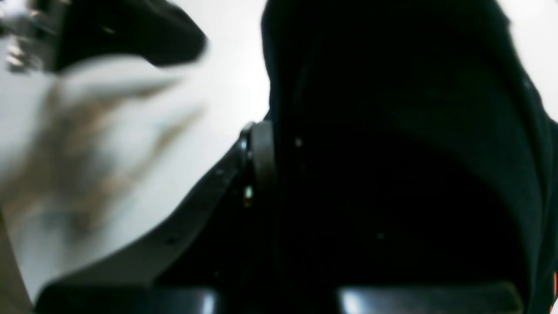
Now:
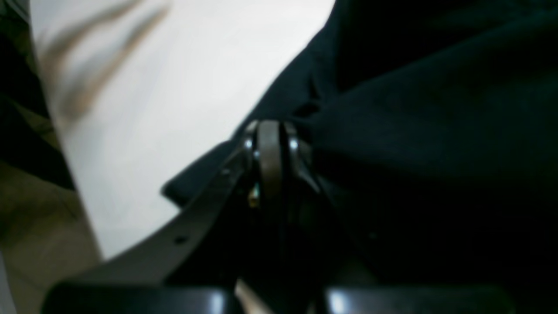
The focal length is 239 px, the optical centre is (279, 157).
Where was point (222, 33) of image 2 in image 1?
[170, 104]
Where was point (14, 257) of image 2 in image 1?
out of view
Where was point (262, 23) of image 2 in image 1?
[210, 99]
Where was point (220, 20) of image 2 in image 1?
[170, 89]
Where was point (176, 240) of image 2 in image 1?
on the gripper
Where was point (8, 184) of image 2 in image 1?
out of view
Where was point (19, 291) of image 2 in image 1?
out of view
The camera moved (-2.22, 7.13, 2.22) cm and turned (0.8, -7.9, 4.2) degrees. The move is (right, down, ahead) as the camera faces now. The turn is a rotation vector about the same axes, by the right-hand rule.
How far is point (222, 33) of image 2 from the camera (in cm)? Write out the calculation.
In image 1: (170, 104)
Lens distortion: small
Corrected for the turn = (170, 104) rotated by (-0.8, 7.9, -4.2) degrees = (205, 117)
Disparity in y = 117 - 33 = 84 px
Pixels from centre = 117 - 157 = -40 px
Depth = (focal length · move down - pixels from centre · move ahead) / disparity = (239 · 7.13 - (-40) · 2.22) / 84 = (1704.07 - (-88.8)) / 84 = 1792.87 / 84 = 21.3 cm
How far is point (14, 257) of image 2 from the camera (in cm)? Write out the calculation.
In image 1: out of view, so can't triangulate
Estimated depth ≈ 105.0 cm
